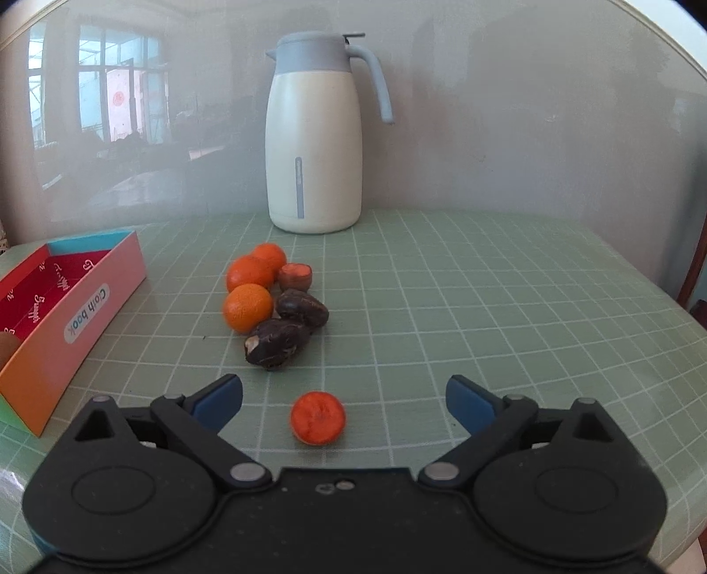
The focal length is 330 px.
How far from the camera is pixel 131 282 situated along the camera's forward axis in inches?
11.44

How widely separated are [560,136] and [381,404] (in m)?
0.566

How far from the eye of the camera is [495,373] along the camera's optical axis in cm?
21.0

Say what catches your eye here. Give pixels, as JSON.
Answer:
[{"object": "brown fruit", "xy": [7, 349]}]

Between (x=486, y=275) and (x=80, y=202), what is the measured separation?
70.7cm

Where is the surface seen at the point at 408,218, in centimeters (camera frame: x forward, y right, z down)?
(45.7, 9.0, -11.8)

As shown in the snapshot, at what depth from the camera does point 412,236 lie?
400 mm

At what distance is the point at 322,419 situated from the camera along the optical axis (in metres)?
0.162

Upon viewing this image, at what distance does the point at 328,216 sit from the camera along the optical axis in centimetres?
39.6

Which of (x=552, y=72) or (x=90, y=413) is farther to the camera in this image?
(x=552, y=72)

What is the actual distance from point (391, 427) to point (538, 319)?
0.179 metres

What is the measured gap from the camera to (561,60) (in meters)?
0.364

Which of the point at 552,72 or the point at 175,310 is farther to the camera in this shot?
the point at 552,72

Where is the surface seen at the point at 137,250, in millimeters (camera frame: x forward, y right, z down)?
(299, -223, -54)

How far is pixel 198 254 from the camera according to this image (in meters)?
0.369

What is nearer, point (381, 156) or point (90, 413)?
point (90, 413)

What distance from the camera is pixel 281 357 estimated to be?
202 mm

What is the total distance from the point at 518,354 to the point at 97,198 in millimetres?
692
